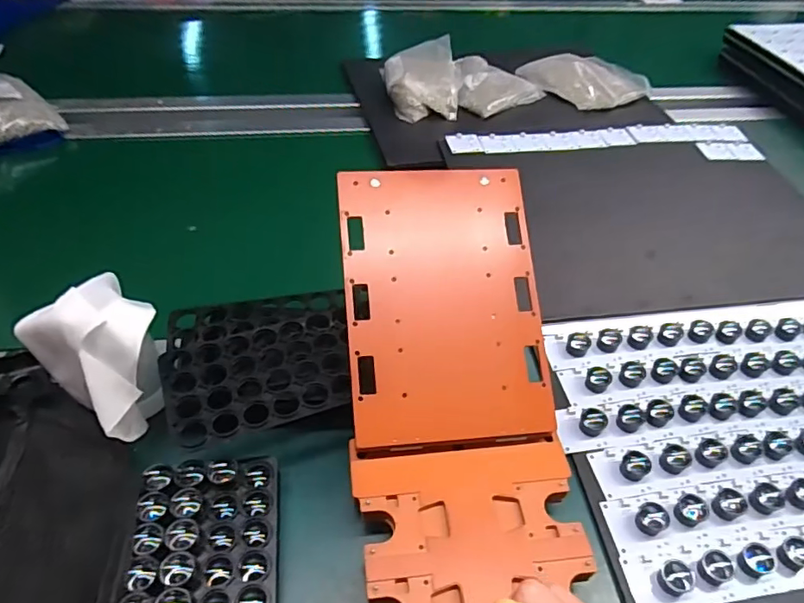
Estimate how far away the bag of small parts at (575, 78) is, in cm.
90.7
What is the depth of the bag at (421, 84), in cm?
85.1
